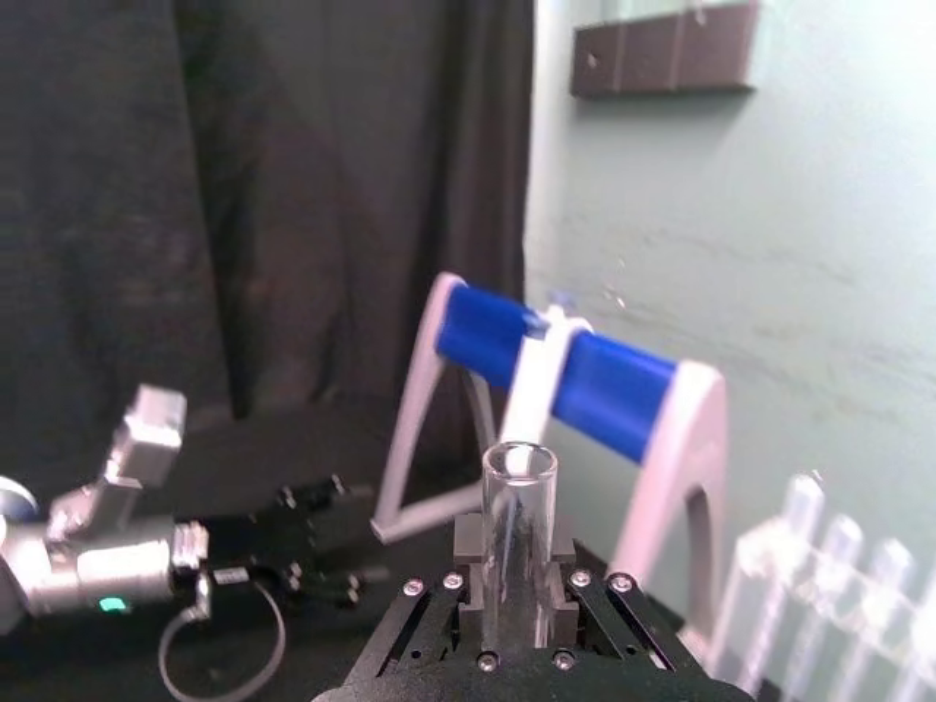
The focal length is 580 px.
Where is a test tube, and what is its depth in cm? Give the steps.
Pixel: (518, 571)
Edge pixels: (484, 548), (550, 548)
Apparent size = 550 - 484 = 66 px
Physical size: about 1.6 cm
Distance from the camera = focal length * physical size / apparent size = 580 * 1.6 / 66 = 14.1 cm
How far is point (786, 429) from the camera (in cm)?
71.2
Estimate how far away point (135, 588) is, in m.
0.384
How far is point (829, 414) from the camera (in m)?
0.667
